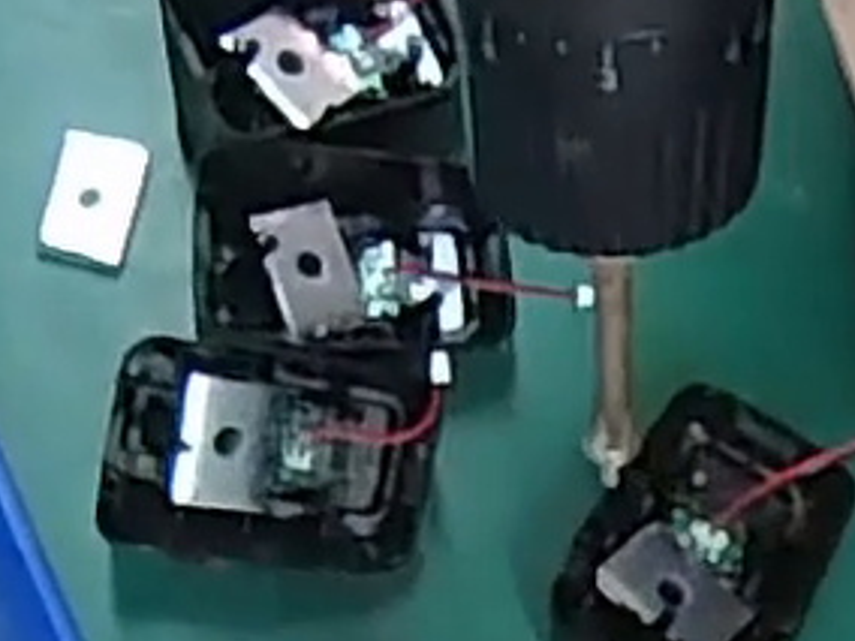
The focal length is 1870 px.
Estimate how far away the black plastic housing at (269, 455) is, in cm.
39.0
